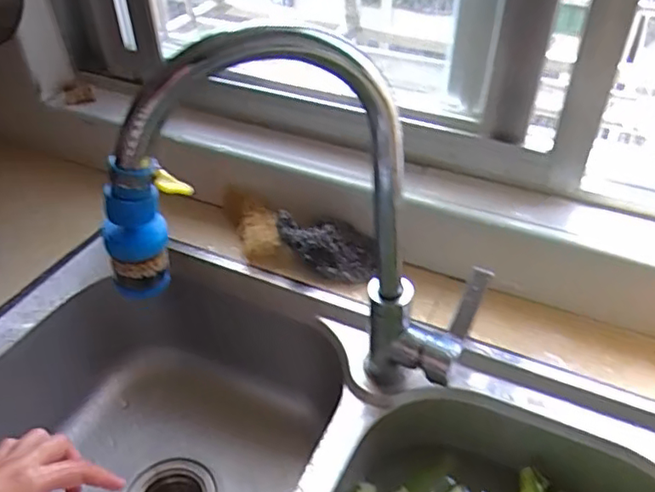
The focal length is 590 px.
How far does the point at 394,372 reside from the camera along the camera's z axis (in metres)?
0.596

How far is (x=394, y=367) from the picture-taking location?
23.37 inches

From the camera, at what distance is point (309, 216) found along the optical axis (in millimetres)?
801

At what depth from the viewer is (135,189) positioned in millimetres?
385

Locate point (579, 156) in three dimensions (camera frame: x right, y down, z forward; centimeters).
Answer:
(26.1, -9.3, 60.7)

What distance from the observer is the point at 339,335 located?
0.637m

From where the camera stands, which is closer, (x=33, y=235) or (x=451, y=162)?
(x=451, y=162)

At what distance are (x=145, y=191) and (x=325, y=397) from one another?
43.0 centimetres

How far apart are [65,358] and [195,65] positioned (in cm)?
50.5

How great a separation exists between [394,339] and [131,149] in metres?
0.309

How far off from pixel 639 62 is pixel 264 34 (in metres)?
0.717

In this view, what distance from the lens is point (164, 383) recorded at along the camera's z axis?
79.7 centimetres

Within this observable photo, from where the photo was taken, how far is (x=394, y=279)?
1.730 ft

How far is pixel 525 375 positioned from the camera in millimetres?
586

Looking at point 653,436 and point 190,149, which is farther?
point 190,149

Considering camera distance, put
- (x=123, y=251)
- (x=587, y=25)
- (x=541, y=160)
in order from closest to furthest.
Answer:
(x=123, y=251) → (x=587, y=25) → (x=541, y=160)

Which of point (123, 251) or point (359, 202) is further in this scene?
point (359, 202)

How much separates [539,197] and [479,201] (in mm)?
65

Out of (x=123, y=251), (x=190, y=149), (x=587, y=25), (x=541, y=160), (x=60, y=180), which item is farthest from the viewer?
(x=60, y=180)

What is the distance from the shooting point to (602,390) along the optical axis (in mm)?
576

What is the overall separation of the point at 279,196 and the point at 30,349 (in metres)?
0.347

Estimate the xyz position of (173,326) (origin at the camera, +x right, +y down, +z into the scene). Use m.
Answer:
(-0.207, 0.108, 0.790)

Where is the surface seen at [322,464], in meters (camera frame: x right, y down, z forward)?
(-0.004, 0.201, 0.541)
